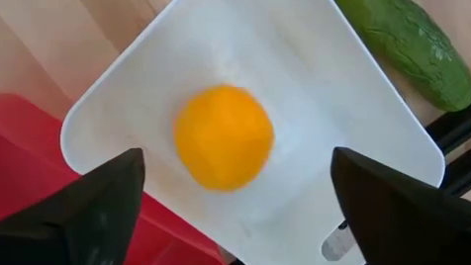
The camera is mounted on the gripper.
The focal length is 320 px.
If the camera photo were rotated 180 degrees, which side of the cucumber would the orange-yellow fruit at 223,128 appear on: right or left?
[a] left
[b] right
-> b
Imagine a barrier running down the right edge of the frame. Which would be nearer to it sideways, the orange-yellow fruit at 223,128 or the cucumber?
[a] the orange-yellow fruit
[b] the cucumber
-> b
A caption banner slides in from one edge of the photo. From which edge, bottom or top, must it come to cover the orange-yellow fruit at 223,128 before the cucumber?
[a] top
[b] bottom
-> b
